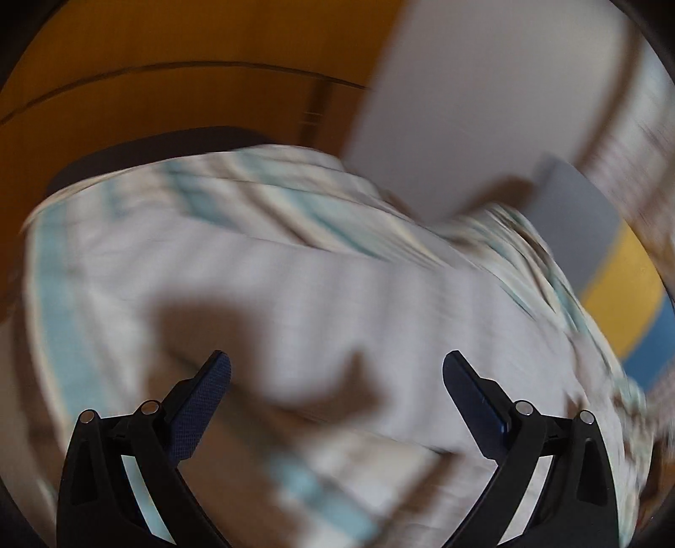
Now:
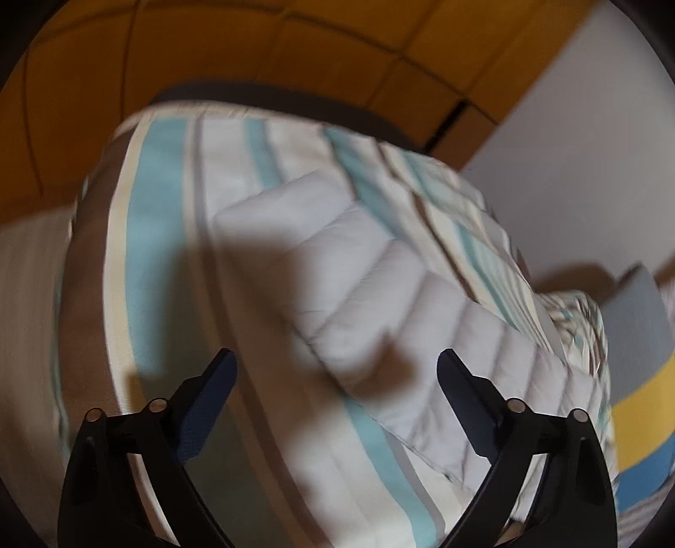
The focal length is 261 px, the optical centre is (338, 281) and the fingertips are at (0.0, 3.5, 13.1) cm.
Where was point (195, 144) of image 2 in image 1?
[66, 218]
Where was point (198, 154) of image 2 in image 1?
[68, 224]
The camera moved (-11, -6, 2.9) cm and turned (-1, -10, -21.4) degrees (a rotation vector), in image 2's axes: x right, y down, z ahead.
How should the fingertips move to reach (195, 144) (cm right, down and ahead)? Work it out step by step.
In image 1: (66, 218)
Lens distortion: too large to triangulate
Depth ≈ 19.9 cm
Right of the camera ≈ -13.9 cm
Down from the camera ≈ -13.3 cm
Offset = (right, down, depth) - fingertips = (-13.9, -13.3, 19.9) - (0.0, 3.5, 13.1) = (-13.9, -16.8, 6.8) cm
If I closed now, would that point be between the fingertips? no
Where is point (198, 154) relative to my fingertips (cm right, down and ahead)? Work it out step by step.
In image 1: (68, 224)
Lens distortion: too large to triangulate
Depth ≈ 19.4 cm
Right of the camera ≈ -12.9 cm
Down from the camera ≈ -11.7 cm
Offset = (right, down, depth) - fingertips = (-12.9, -11.7, 19.4) - (0.0, 3.5, 13.1) = (-12.9, -15.2, 6.3) cm
If I closed now, would that point be between the fingertips? no
